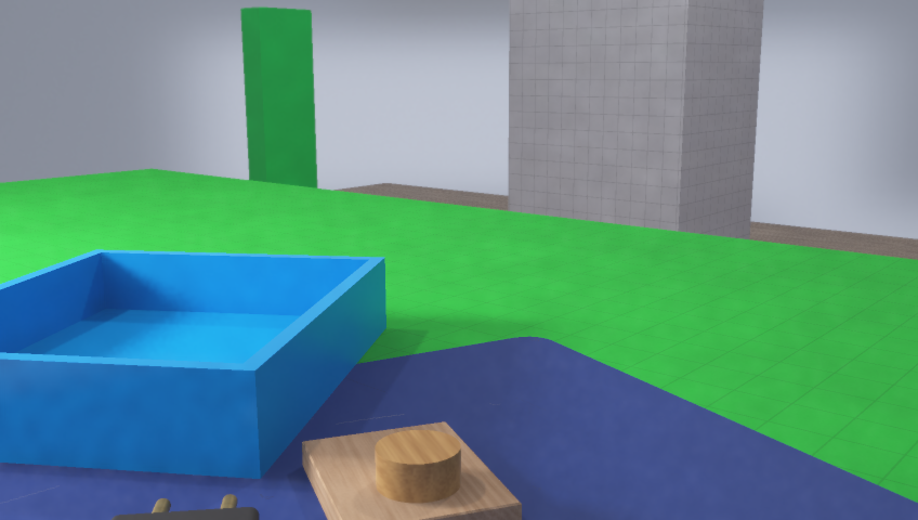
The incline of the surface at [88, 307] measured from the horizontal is 90°.
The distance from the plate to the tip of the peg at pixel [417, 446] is 1.2 cm.
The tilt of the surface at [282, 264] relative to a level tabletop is 90°.
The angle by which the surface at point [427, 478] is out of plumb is 0°.
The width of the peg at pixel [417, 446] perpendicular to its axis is 2.6 cm.
